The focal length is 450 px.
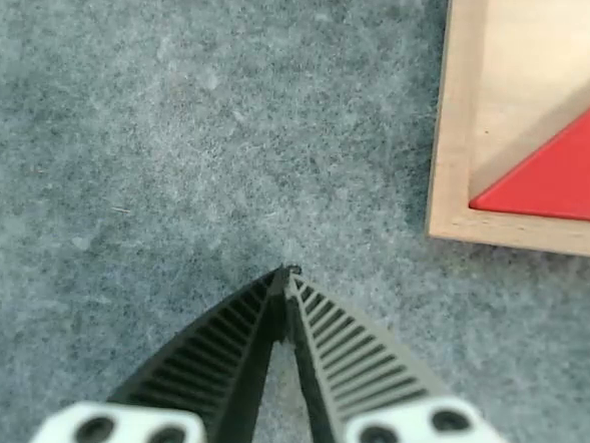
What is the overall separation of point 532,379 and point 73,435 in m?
0.113

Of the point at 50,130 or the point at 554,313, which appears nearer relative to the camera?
the point at 554,313

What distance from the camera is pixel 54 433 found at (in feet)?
0.233

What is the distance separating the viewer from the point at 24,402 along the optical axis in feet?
0.454

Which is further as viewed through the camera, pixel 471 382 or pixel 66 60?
pixel 66 60

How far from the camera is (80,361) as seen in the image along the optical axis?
138 millimetres

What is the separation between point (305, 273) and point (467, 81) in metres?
0.071

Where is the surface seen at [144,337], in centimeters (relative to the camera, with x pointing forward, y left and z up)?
(13.7, 4.5, -3.5)

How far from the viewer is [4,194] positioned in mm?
147

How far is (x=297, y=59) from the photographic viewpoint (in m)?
0.141

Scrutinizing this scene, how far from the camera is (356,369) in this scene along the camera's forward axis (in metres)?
0.087

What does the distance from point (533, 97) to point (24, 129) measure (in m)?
0.158

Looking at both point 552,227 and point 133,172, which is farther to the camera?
point 133,172

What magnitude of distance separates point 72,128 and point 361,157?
93 millimetres

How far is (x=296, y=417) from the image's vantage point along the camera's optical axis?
0.427 feet

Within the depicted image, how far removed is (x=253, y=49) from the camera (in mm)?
143

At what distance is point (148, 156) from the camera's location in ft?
0.469

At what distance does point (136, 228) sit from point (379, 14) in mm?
100

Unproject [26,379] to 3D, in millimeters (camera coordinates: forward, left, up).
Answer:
(139, 82, -48)

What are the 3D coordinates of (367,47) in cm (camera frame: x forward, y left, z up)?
(13.8, -2.2, 5.3)

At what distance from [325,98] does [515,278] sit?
0.076 metres
